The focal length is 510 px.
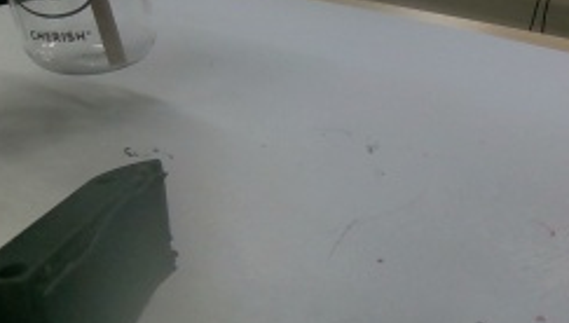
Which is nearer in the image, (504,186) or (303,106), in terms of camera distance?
(504,186)

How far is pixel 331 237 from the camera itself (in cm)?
21.7

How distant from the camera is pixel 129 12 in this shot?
0.964 feet

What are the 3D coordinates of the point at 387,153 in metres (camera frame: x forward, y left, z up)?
(0.272, -0.056, 0.004)

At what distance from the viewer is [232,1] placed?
546 mm

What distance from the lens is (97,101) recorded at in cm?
34.5

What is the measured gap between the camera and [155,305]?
19.1 centimetres

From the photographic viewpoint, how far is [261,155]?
277 millimetres

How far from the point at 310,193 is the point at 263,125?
0.076 metres

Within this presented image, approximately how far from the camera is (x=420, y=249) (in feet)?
0.676

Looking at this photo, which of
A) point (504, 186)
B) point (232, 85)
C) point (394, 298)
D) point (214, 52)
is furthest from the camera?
point (214, 52)

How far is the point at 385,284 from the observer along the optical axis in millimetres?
191

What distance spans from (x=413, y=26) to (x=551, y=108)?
0.182 metres

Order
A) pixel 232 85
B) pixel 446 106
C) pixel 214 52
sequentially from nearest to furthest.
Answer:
pixel 446 106
pixel 232 85
pixel 214 52

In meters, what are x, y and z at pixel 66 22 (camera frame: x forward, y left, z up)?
(0.283, 0.113, 0.074)

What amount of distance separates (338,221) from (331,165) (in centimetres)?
4.6

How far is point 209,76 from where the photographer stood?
1.227ft

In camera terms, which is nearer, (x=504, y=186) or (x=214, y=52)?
(x=504, y=186)

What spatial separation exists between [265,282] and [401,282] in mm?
52

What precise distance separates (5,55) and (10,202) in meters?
0.222

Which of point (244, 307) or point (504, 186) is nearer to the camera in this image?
point (244, 307)

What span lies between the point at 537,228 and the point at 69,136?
9.97 inches

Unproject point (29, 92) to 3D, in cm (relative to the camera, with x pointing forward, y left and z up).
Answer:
(36.2, 16.8, 4.6)
